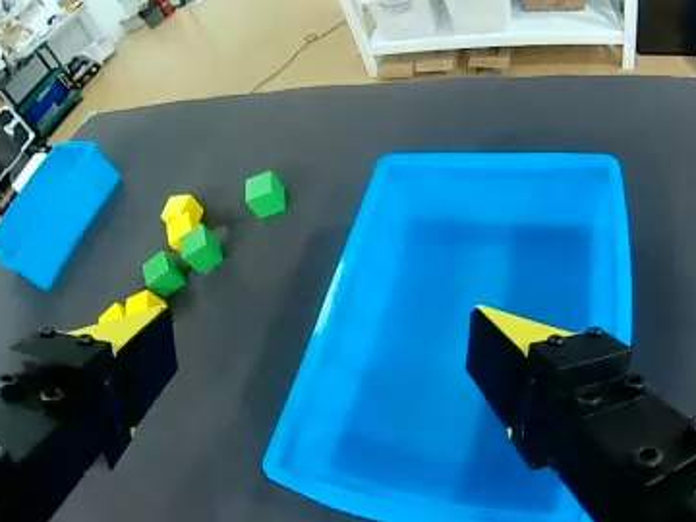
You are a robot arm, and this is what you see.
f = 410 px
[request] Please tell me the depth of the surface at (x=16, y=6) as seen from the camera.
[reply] Depth: 291.4 centimetres.
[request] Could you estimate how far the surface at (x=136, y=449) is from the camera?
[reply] 31.2 centimetres from the camera.
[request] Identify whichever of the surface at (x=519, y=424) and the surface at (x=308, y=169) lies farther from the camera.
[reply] The surface at (x=308, y=169) is the more distant one.
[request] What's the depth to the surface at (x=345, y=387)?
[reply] Somewhere near 27.3 centimetres.
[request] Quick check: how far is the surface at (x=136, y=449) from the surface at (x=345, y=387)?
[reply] I'd say 21.2 centimetres.
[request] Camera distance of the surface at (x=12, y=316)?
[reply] It's 48.4 centimetres away.
